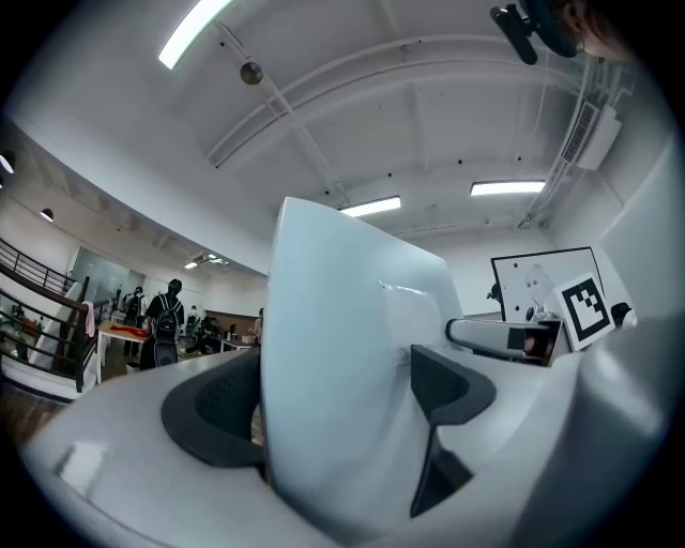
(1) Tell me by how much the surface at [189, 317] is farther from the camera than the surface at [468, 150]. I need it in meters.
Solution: Measured from the camera, the surface at [189, 317] sits behind the surface at [468, 150] by 3.29 m.
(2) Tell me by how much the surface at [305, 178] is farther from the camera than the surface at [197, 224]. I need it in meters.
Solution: Measured from the camera, the surface at [305, 178] sits behind the surface at [197, 224] by 0.68 m.
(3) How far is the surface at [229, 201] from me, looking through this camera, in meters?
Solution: The estimated depth of the surface at [229, 201] from the camera is 2.30 m.
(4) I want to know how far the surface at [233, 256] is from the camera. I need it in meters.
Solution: The surface at [233, 256] lies at roughly 2.37 m from the camera.
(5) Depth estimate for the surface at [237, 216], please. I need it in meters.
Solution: The surface at [237, 216] appears at a camera distance of 2.45 m.
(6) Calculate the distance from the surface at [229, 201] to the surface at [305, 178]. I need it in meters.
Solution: The actual distance between the surface at [229, 201] and the surface at [305, 178] is close to 1.35 m.
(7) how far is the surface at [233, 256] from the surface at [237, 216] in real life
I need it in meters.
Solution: A straight line from the surface at [237, 216] to the surface at [233, 256] would be 0.71 m long.
